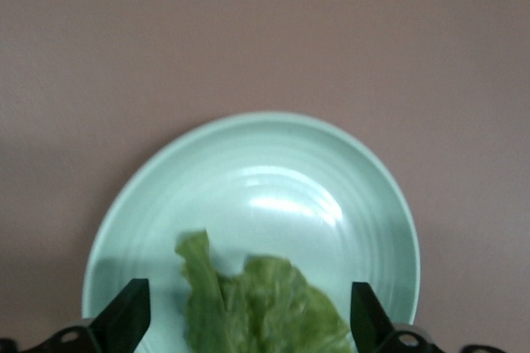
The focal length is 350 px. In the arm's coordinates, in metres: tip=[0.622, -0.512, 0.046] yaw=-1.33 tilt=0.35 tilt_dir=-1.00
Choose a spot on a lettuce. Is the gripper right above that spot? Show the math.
Lettuce: pixel (262, 324)
Going straight down, the gripper lands at: (236, 280)
Gap right in the picture ~ 0.012 m
Gap up in the picture ~ -0.023 m
Picture right, in the arm's axes = (cos(yaw), sin(yaw)) = (cos(-1.33), sin(-1.33)) = (0.238, -0.971)
Picture up, in the arm's axes = (-sin(yaw), cos(yaw)) = (0.971, 0.238)
Move = gap right * picture right + gap up * picture up = 0.012 * (0.238, -0.971) + (-0.023) * (0.971, 0.238) = (-0.019, -0.017) m
New position = tip + move = (0.622, -0.512) + (-0.019, -0.017) = (0.603, -0.529) m
Length of the move = sqrt((-0.019)**2 + (-0.017)**2) = 0.025 m
Lined up (within 0.02 m)? 0.025 >= 0.02, so no
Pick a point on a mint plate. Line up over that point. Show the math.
Mint plate: pixel (270, 181)
Going straight down, the gripper lands at: (236, 280)
Gap right in the picture ~ 0.023 m
Gap up in the picture ~ 0.054 m
Picture right, in the arm's axes = (cos(yaw), sin(yaw)) = (cos(-1.33), sin(-1.33)) = (0.238, -0.971)
Picture up, in the arm's axes = (-sin(yaw), cos(yaw)) = (0.971, 0.238)
Move = gap right * picture right + gap up * picture up = 0.023 * (0.238, -0.971) + 0.054 * (0.971, 0.238) = (0.058, -0.009) m
New position = tip + move = (0.622, -0.512) + (0.058, -0.009) = (0.680, -0.521) m
Length of the move = sqrt(0.058**2 + (-0.009)**2) = 0.059 m
Lined up before the move (within 0.02 m)? 0.059 >= 0.02, so no
